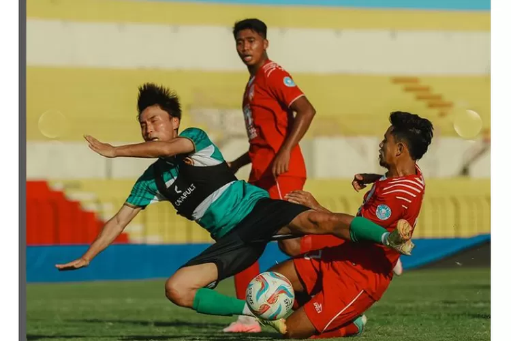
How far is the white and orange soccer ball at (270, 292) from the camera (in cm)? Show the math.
Opposite edges: (270, 271), (270, 320)
Physical size: about 28.3 cm
Apparent size = 320 - 271 = 49 px
Focal length: about 1930 px
Depth = focal length * physical size / apparent size = 1930 * 28.3 / 49 = 1114.7 cm
